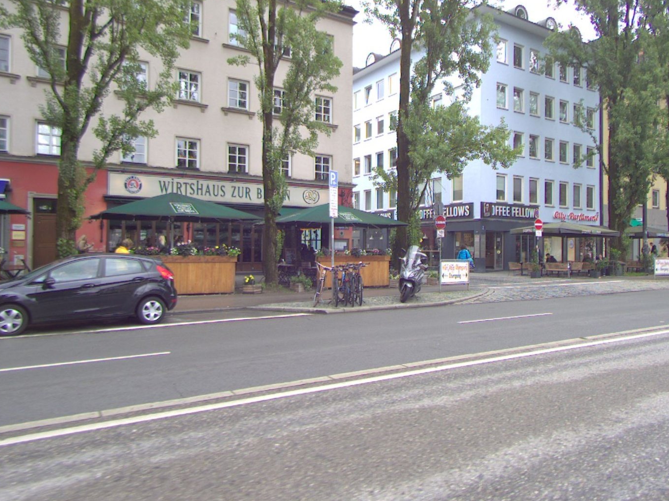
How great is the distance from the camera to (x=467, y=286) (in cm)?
1738

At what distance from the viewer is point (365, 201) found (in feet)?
139

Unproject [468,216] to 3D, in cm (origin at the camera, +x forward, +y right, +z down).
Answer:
(3176, 873, -213)

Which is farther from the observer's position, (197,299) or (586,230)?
(586,230)

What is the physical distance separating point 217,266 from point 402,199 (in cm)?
859

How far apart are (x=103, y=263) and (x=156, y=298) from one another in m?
1.25

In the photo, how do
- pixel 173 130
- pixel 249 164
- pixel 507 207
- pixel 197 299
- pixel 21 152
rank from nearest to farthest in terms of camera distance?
pixel 197 299
pixel 21 152
pixel 173 130
pixel 249 164
pixel 507 207

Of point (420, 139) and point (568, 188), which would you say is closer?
point (420, 139)

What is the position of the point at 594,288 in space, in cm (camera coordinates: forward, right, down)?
(1799, 957, 134)

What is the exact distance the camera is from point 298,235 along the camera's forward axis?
2500 cm

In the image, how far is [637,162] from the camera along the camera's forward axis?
84.1ft

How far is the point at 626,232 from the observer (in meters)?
34.0

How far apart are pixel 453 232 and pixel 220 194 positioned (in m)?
17.7

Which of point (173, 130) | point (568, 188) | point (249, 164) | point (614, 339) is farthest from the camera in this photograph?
point (568, 188)

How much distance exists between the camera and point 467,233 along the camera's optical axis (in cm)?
3339

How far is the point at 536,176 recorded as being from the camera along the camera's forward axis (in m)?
34.3

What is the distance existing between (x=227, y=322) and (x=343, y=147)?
17692 mm

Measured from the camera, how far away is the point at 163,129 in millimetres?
20865

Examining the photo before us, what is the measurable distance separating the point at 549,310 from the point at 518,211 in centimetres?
2319

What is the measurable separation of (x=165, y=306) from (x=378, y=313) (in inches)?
183

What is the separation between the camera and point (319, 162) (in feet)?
82.5

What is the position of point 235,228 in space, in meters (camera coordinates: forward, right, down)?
(26.41, -5.45, -1.14)

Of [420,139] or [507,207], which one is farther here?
[507,207]
